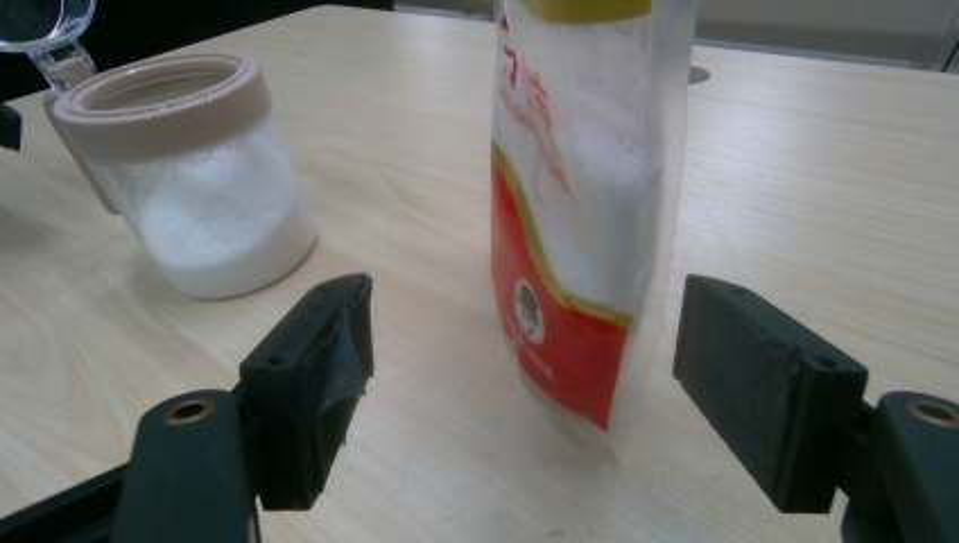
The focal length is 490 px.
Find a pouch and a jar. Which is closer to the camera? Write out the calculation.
Pouch: at (582, 213), depth ≈ 11.7 cm
Jar: at (193, 179), depth ≈ 19.7 cm
Depths: 11.7 < 19.7
Closer to the camera: pouch
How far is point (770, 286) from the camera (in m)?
0.22
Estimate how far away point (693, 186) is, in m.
0.28
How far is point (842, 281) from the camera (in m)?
0.21
